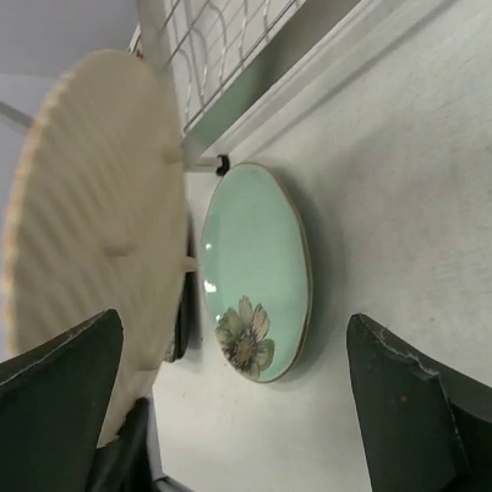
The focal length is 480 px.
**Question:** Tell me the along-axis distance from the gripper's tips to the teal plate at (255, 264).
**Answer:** Still 21.2 cm.

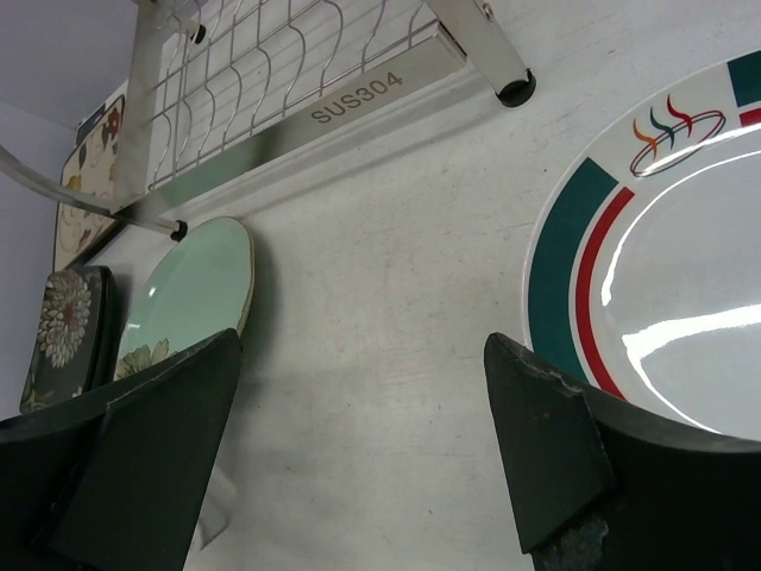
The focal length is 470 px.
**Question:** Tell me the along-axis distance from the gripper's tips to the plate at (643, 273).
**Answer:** Still 6.2 cm.

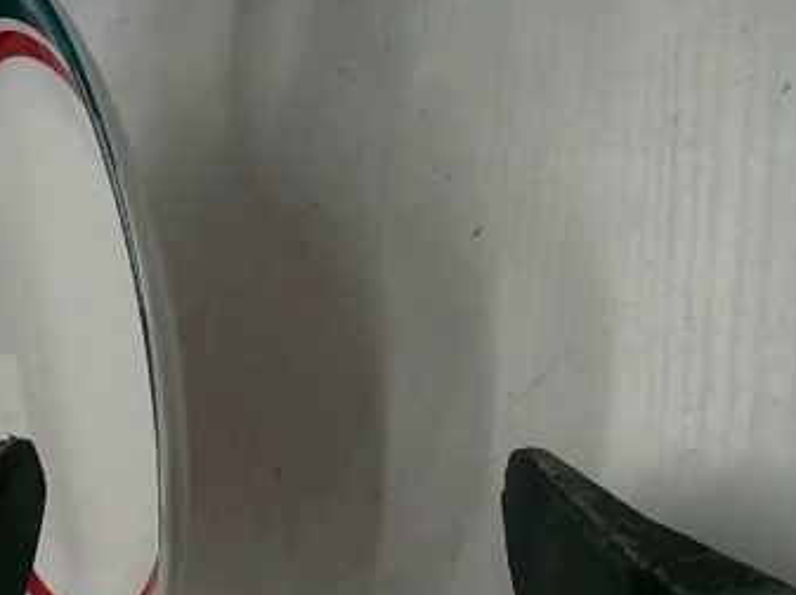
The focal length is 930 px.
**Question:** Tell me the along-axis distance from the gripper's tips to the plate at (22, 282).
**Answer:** Still 9.9 cm.

